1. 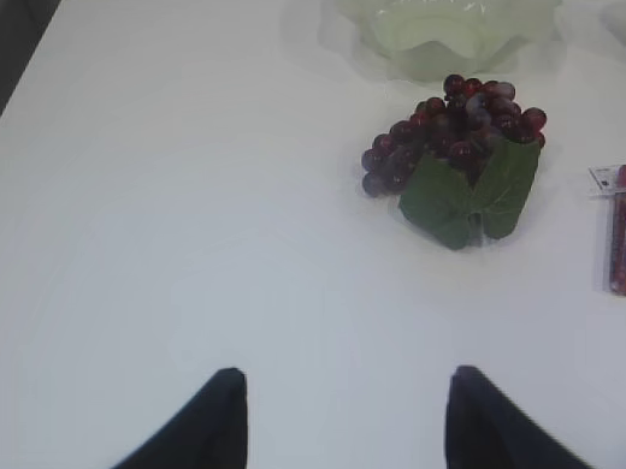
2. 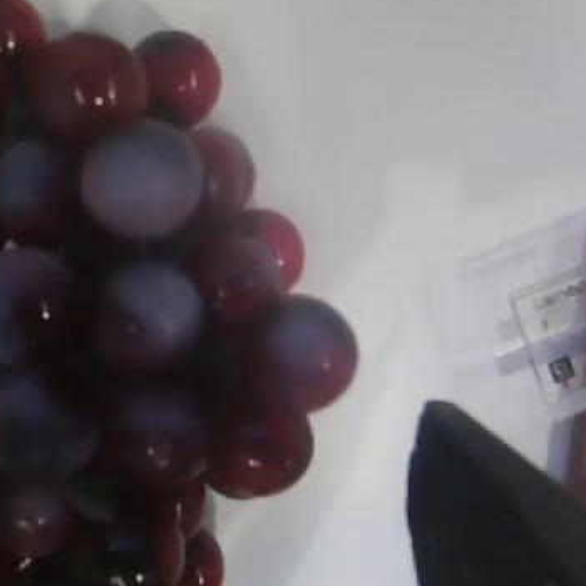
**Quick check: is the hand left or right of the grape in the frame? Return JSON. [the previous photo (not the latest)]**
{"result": "left"}

